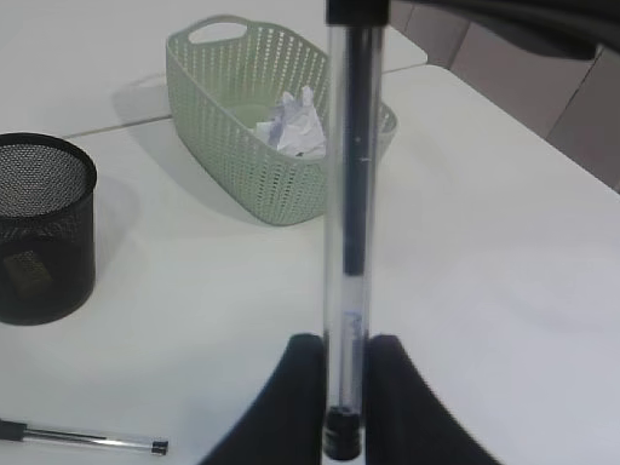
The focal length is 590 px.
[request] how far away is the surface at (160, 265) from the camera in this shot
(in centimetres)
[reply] 48.0
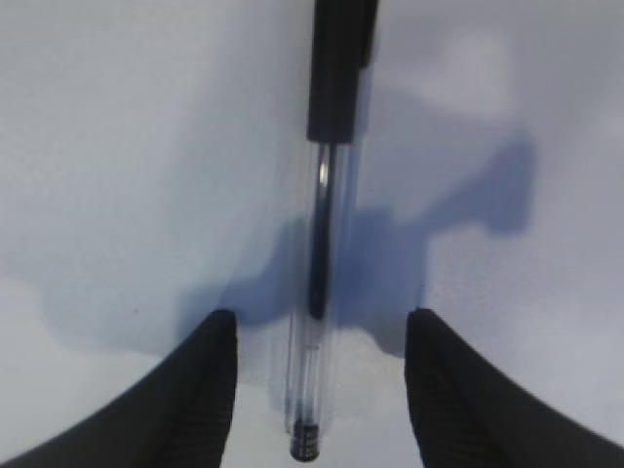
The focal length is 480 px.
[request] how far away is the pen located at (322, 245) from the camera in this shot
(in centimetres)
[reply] 11.1
